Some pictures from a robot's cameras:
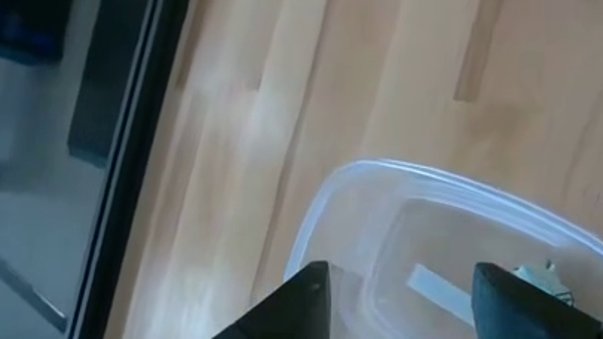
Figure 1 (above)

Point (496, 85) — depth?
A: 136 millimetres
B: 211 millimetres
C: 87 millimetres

B

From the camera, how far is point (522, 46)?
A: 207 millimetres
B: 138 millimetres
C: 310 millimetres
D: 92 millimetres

A

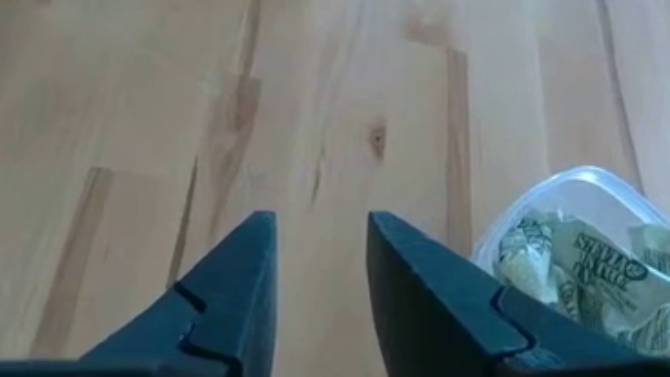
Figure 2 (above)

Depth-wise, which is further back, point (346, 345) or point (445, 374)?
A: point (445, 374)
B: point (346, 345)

B

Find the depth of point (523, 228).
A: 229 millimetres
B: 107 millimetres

A

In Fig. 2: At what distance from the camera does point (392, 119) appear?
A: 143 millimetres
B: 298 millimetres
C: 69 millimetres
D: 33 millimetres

B

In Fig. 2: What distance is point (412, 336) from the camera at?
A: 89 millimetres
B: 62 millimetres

A

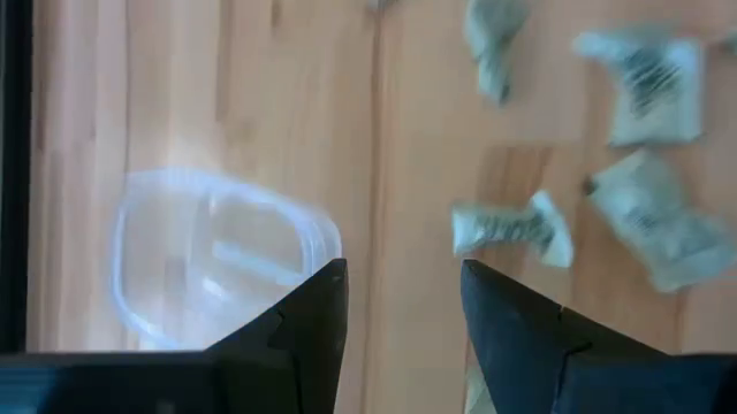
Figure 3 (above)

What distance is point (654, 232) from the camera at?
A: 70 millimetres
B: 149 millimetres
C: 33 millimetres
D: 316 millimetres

B

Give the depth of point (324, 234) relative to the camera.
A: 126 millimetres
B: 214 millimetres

B

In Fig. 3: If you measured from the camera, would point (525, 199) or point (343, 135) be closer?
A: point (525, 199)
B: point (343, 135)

A

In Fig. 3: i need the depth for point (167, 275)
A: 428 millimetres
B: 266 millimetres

B

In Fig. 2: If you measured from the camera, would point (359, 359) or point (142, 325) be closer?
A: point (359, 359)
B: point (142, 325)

B

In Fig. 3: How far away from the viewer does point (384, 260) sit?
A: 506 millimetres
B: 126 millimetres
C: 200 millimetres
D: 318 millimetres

C

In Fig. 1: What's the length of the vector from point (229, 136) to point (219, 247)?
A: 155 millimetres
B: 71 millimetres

B

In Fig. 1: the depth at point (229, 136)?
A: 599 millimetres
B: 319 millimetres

B

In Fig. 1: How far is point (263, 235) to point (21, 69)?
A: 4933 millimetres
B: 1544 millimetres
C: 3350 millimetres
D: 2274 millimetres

D

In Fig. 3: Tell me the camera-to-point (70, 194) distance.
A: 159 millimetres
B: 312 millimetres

B

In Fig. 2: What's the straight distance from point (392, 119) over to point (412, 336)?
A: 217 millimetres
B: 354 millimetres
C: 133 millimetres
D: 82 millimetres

A

